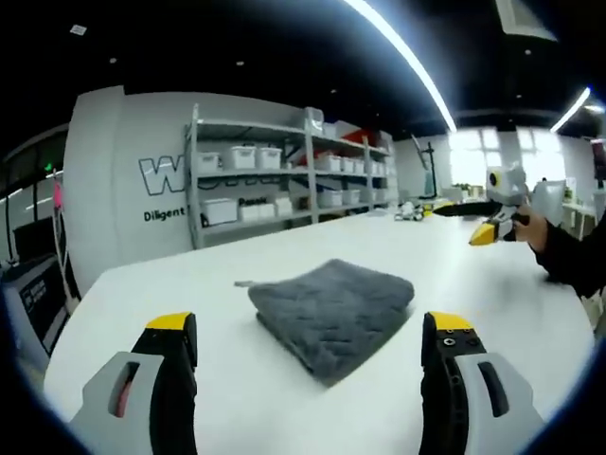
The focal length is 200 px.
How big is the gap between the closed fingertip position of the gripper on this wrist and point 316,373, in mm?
89

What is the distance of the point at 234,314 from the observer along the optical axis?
0.30 meters

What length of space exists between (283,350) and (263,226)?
2702mm

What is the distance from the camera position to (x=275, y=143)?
2861 millimetres

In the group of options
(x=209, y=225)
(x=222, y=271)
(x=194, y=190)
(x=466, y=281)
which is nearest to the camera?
(x=466, y=281)

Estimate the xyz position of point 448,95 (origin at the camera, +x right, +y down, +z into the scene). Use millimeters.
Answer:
(2845, -2642, 2594)

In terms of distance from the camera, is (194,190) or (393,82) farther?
(393,82)

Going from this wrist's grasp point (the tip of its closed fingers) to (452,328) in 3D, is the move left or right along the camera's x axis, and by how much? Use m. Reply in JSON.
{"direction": "right", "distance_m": 0.077}

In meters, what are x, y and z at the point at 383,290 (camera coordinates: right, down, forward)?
(0.103, 0.085, 0.248)

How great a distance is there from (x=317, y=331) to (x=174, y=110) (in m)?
2.90

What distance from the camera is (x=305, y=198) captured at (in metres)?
3.27

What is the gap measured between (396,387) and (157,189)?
2604 mm

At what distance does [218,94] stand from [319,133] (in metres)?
1.65

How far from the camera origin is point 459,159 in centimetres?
402.2

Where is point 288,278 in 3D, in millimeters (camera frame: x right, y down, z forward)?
(-40, 114, 440)

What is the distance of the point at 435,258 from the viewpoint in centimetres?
44.2

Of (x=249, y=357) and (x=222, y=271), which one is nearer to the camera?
(x=249, y=357)

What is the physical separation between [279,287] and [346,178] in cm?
381.1

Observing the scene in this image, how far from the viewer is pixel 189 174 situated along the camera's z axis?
2108 millimetres

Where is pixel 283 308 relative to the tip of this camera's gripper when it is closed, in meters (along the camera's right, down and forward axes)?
(-0.025, 0.046, 0.101)

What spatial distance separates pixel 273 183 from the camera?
9.694ft

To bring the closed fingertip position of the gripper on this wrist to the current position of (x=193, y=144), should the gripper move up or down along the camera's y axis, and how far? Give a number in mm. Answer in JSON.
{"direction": "up", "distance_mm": 835}

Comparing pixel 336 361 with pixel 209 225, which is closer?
pixel 336 361

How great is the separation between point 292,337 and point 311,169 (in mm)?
2506

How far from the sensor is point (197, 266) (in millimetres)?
547

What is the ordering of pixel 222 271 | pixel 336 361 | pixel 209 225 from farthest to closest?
pixel 209 225 → pixel 222 271 → pixel 336 361

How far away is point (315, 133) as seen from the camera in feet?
8.81
